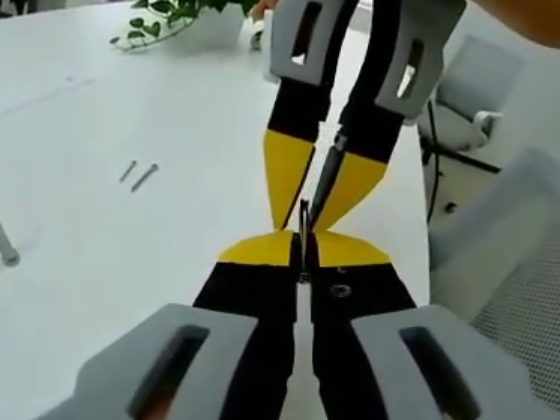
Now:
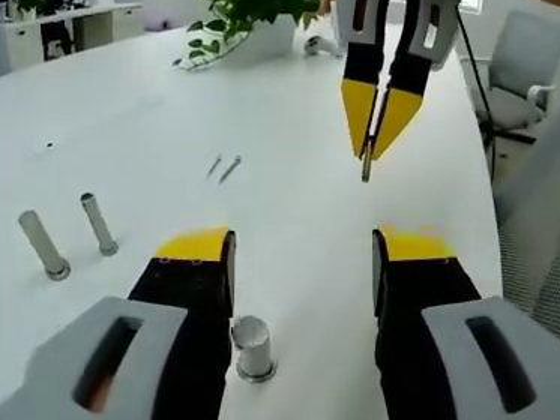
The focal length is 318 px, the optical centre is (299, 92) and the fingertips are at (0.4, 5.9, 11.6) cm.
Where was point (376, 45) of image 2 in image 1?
[321, 87]
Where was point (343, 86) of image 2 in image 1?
[266, 138]
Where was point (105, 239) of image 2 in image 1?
[6, 248]
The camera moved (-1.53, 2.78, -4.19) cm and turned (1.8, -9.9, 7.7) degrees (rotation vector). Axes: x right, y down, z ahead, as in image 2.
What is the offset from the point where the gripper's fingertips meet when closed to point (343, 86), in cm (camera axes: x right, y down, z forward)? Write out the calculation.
In image 1: (266, 138)
Lens distortion: small
With the camera's turn undone = (266, 138) rotated by (-1.8, 9.9, -7.7) degrees = (328, 149)
Disparity in y = 149 - 86 = 63 px
Pixels from centre = 149 - 92 = 57 px
Depth = (focal length * move down - pixels from centre * move ahead) / disparity = (318 * 2.78 - 57 * (-4.19)) / 63 = (884.04 - (-238.83)) / 63 = 1122.87 / 63 = 17.8 cm
Right of the camera = (x - centre x) * depth / focal length = (343 - 299) * 17.8 / 318 = 2.5 cm
Down from the camera = (y - centre y) * depth / focal length = (86 - 92) * 17.8 / 318 = -0.3 cm
Offset = (right, down, depth) - fingertips = (2.5, -0.3, 17.8) - (0.4, 5.9, 11.6) = (2.1, -6.2, 6.2) cm
Between the fingers? no
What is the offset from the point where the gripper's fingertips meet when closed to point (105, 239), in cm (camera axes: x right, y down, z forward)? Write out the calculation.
In image 1: (6, 248)
Lens distortion: too large to triangulate
Depth ≈ 21.7 cm
Right of the camera ≈ -16.8 cm
Down from the camera ≈ 12.7 cm
Offset = (right, down, depth) - fingertips = (-16.8, 12.7, 21.7) - (0.4, 5.9, 11.6) = (-17.2, 6.8, 10.1) cm
Between the fingers? no
